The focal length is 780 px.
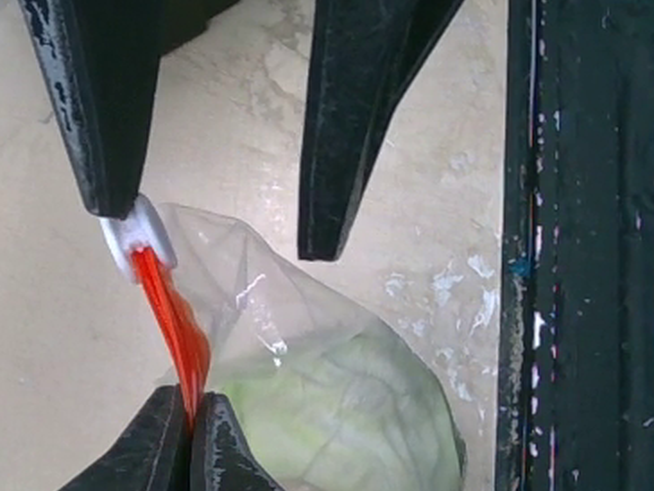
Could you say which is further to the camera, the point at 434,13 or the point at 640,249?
the point at 640,249

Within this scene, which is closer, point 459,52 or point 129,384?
point 129,384

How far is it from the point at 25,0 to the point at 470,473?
32.1cm

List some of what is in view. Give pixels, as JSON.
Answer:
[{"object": "zipper", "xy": [165, 321]}]

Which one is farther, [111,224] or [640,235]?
[640,235]

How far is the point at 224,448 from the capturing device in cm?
10.8

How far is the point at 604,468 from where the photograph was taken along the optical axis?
1.204 feet

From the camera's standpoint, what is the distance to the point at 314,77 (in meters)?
0.106

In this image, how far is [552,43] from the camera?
17.41 inches

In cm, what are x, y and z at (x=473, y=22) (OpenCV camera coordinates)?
(8.0, -12.5, 45.3)

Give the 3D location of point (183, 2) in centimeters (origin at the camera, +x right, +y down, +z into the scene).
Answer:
(-7.7, -12.9, 41.1)

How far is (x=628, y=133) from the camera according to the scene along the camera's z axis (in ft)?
1.382

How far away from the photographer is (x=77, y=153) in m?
0.120

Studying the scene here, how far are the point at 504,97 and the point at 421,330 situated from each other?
0.138 metres

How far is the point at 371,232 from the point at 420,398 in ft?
0.550

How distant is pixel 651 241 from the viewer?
1.317ft

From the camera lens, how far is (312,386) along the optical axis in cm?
24.2
